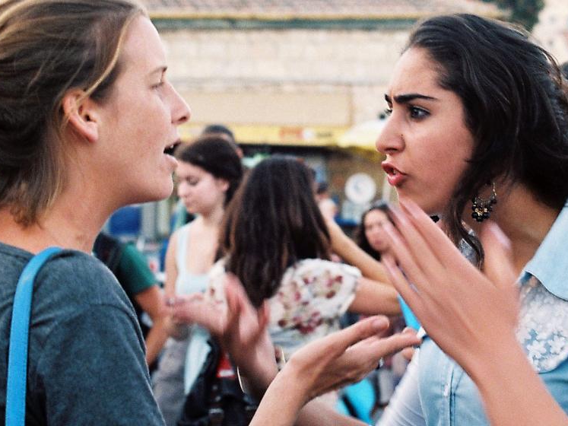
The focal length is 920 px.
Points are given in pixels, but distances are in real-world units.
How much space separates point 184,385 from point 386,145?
3.00m

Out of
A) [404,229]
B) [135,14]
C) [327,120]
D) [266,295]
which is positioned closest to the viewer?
[404,229]

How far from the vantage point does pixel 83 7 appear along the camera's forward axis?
1781 mm

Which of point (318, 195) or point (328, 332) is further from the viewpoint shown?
point (318, 195)

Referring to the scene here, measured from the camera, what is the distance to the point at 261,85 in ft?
67.3

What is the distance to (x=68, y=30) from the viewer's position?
174cm

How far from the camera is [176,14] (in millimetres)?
20337

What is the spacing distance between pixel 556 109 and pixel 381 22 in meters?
18.2

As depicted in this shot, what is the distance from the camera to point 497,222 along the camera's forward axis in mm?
2143

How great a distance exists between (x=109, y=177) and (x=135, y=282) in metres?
2.78

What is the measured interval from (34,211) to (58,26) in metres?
0.35

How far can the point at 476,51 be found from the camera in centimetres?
210

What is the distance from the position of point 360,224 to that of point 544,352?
503cm

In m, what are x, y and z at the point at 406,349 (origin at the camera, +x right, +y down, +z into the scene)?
(0.31, 0.35, 2.34)

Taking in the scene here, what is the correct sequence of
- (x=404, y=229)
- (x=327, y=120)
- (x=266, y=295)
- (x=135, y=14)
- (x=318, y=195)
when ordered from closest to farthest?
(x=404, y=229), (x=135, y=14), (x=266, y=295), (x=318, y=195), (x=327, y=120)

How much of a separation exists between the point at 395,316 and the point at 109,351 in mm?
3122

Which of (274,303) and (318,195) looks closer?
(274,303)

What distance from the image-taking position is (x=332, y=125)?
20128 millimetres

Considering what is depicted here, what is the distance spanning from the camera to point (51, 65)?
173 cm

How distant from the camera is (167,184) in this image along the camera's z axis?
191 centimetres

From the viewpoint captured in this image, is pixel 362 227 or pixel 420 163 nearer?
pixel 420 163

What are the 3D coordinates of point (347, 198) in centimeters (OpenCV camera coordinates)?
(133, -31, 1911)

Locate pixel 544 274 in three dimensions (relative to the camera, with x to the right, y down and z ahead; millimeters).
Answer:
(560, 132, 1952)
